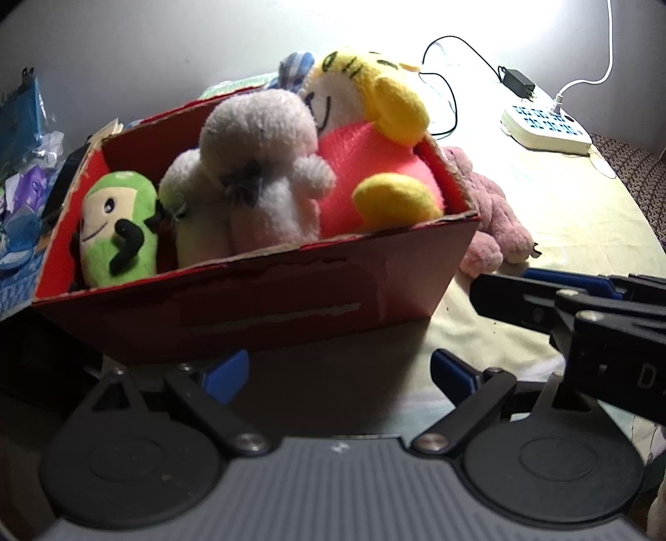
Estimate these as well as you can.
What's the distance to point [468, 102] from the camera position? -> The distance from the camera to point [468, 102] comes out to 458 mm.
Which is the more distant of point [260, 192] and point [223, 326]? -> Between point [260, 192] and point [223, 326], the more distant from the lens is point [223, 326].
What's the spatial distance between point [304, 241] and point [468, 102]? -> Between point [304, 241] and point [468, 102], the distance is 480 mm.
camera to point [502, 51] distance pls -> The depth of point [502, 51] is 510 mm.
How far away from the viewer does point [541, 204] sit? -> The depth of point [541, 204] is 330 mm.
